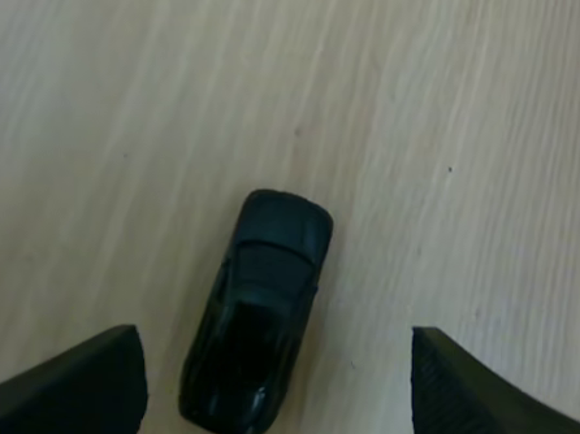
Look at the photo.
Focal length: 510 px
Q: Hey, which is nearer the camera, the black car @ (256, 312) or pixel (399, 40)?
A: black car @ (256, 312)
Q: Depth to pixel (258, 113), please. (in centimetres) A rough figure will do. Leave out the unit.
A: 16
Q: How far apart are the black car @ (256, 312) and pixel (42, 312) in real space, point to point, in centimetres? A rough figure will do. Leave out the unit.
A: 6
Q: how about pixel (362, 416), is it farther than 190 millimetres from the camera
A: no
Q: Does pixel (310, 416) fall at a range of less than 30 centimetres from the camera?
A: yes
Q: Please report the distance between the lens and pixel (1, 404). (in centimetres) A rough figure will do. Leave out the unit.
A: 8
